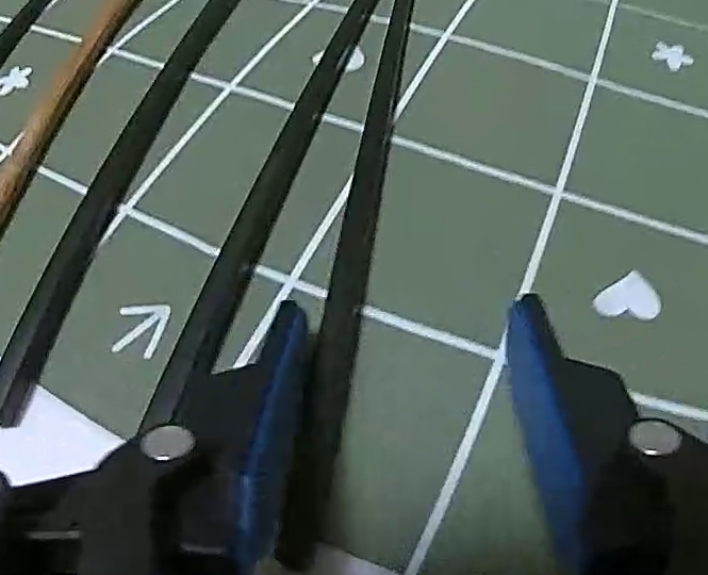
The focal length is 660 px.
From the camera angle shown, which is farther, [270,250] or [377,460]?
[270,250]

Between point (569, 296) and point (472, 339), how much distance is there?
2.5cm

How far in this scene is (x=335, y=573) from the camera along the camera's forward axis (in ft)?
0.357

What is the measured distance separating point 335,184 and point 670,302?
85mm

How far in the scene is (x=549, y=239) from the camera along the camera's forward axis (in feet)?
0.488

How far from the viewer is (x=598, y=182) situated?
15.8 centimetres

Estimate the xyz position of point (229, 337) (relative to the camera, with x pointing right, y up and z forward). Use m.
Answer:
(-0.026, -0.011, 0.138)

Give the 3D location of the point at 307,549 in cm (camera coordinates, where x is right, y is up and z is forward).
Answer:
(-0.9, -4.8, 11.1)

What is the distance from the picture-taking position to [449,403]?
0.127 m

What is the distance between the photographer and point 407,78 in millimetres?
182

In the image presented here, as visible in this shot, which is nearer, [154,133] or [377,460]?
[377,460]

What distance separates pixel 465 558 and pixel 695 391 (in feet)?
0.195

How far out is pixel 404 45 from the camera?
191mm

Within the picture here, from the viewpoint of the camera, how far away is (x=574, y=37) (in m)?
0.194

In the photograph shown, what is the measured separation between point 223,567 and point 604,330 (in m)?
0.096

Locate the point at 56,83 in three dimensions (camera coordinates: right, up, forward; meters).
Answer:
(-0.093, 0.059, 0.180)

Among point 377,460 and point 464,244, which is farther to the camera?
point 464,244

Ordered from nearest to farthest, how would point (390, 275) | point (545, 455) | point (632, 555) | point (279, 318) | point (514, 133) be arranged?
1. point (632, 555)
2. point (545, 455)
3. point (279, 318)
4. point (390, 275)
5. point (514, 133)

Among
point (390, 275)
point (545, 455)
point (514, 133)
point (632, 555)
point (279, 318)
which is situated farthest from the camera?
point (514, 133)

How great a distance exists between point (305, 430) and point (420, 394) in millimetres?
23

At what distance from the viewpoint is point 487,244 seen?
14.9 centimetres

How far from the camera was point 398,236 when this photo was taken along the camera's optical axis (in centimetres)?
15.1
